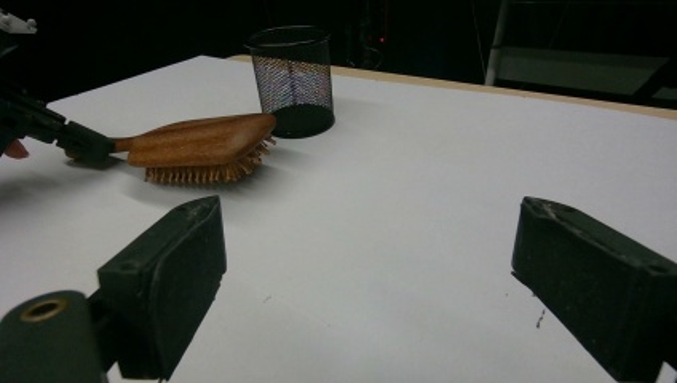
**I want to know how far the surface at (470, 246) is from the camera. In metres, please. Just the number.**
0.232

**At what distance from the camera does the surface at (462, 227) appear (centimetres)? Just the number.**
24.7

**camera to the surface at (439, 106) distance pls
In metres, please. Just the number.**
0.422

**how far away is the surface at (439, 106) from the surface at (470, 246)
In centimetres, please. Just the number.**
23.9

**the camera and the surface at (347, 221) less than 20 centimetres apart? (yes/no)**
No.

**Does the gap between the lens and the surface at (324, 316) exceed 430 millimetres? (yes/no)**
No.

